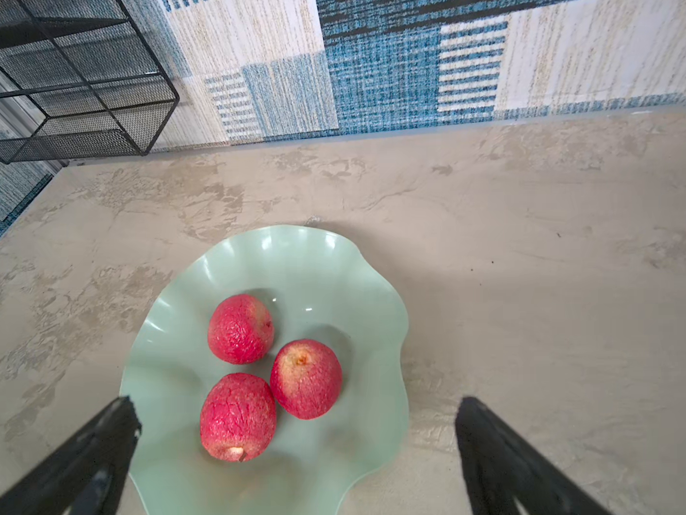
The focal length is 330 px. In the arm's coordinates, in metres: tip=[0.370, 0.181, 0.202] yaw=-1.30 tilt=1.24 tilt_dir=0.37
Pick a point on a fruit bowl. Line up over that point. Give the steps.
Fruit bowl: at (302, 269)
Going straight down, the gripper lands at: (356, 487)
Offset right in the image: about -0.033 m
Offset up in the image: about 0.164 m
Image right, in the arm's axes = (cos(yaw), sin(yaw)) = (cos(-1.30), sin(-1.30)) = (0.267, -0.964)
Image up, in the arm's axes = (-sin(yaw), cos(yaw)) = (0.964, 0.267)
Move = offset right * image right + offset up * image up = -0.033 * (0.267, -0.964) + 0.164 * (0.964, 0.267) = (0.149, 0.076) m
Goal = tip + move = (0.370, 0.181) + (0.149, 0.076) = (0.519, 0.257) m
Length of the move = sqrt(0.149^2 + 0.076^2) = 0.167 m
Lined up already (within 0.02 m)? 0.167 >= 0.02, so no
